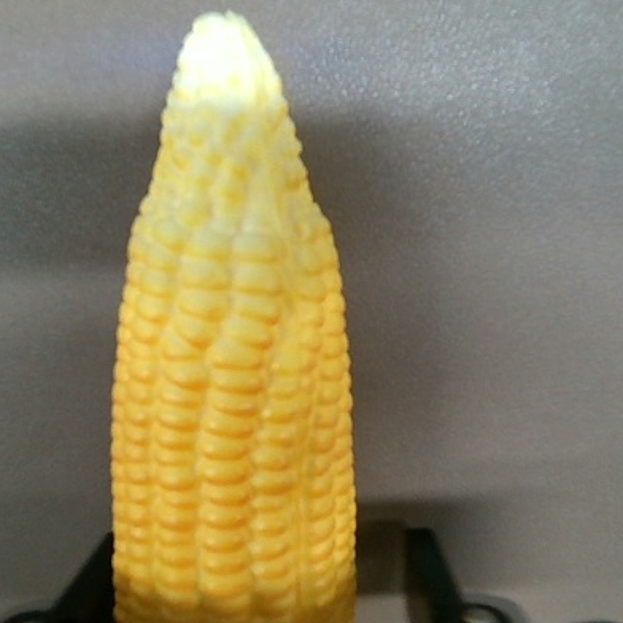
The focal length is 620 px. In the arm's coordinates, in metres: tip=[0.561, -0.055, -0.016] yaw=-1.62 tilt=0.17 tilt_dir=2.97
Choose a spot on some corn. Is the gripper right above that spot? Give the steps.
Corn: at (232, 388)
Where the gripper would land: (271, 550)
Gap right in the image ≈ -0.001 m
Gap up in the image ≈ 0.066 m
Image right, in the arm's axes = (cos(yaw), sin(yaw)) = (cos(-1.62), sin(-1.62)) = (-0.049, -0.999)
Image up, in the arm's axes = (-sin(yaw), cos(yaw)) = (0.999, -0.049)
Move = gap right × image right + gap up × image up = -0.001 × (-0.049, -0.999) + 0.066 × (0.999, -0.049) = (0.066, -0.002) m
Target = tip + move = (0.561, -0.055) + (0.066, -0.002) = (0.627, -0.057) m
Length of the move = √(0.066² + (-0.002)²) = 0.066 m
Lined up (within 0.02 m)? 0.066 ≥ 0.02, so no
